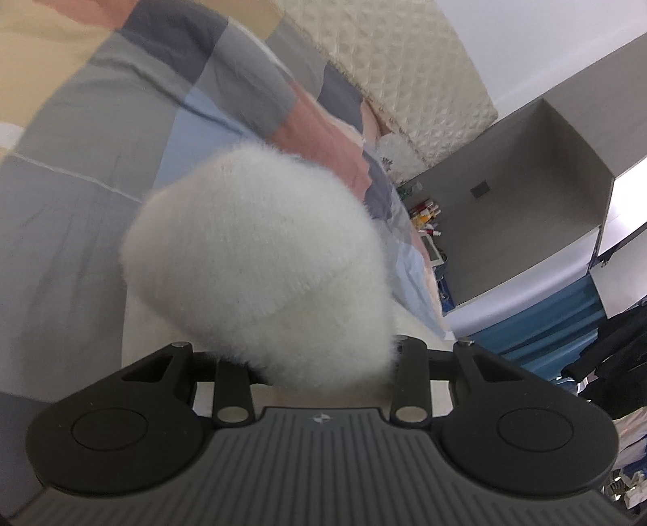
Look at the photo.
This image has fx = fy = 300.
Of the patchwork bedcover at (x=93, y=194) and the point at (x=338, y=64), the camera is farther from the point at (x=338, y=64).
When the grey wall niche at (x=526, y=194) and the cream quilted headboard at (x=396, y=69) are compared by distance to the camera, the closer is the cream quilted headboard.
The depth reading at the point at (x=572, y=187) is one hundred two centimetres.
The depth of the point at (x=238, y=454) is five centimetres.
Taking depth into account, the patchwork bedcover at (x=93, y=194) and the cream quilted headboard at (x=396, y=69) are eighty-five centimetres apart.
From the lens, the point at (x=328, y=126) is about fifty-five centimetres away.
